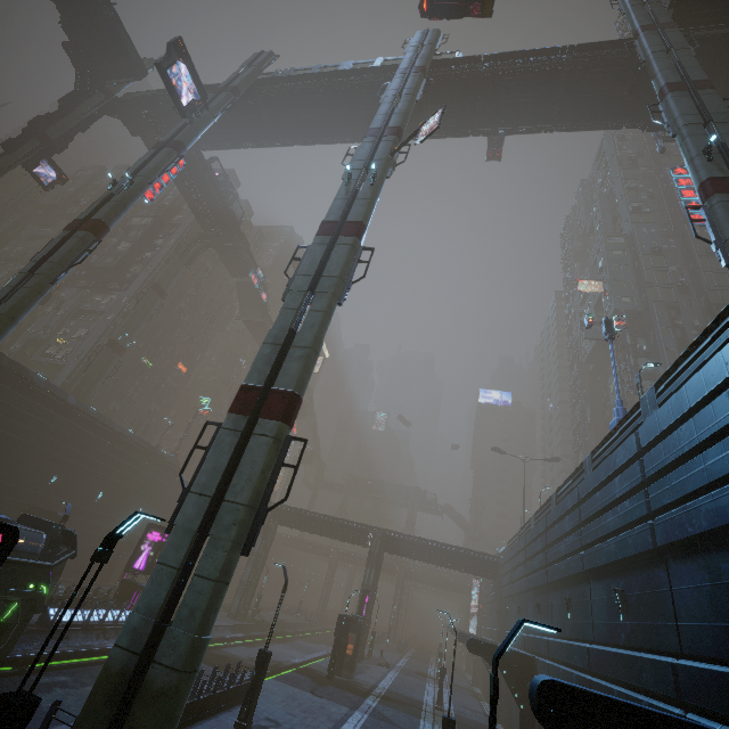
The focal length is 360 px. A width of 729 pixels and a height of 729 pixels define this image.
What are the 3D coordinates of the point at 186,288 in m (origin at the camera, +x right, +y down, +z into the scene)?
(-28.09, -11.94, 57.44)

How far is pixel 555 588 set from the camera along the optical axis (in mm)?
18797

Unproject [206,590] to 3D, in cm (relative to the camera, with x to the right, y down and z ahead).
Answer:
(-386, 554, 893)

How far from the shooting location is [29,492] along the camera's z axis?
99.8ft

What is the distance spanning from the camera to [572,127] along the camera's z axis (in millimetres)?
30047

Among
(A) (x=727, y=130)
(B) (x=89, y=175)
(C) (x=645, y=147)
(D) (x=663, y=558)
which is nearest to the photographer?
(D) (x=663, y=558)

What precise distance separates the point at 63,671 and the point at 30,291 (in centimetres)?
1844

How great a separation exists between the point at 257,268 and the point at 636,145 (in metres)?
68.5

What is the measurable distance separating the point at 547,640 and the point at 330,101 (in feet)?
138

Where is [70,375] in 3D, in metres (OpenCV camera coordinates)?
(-33.95, 1.25, 42.03)

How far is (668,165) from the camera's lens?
56906mm

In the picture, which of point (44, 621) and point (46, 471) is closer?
point (44, 621)

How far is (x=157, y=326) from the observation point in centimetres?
5325

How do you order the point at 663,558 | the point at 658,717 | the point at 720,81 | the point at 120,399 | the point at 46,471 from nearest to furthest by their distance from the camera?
the point at 658,717 < the point at 663,558 < the point at 720,81 < the point at 46,471 < the point at 120,399

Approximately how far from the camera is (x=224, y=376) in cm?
7012

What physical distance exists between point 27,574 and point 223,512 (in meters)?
11.8

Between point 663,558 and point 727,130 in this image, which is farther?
point 727,130

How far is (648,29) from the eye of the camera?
916 inches

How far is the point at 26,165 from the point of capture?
3027cm

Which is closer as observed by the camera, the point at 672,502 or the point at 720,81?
the point at 672,502

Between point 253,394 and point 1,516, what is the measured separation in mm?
12281

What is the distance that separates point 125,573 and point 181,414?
4235 cm

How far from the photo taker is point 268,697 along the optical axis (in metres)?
18.5
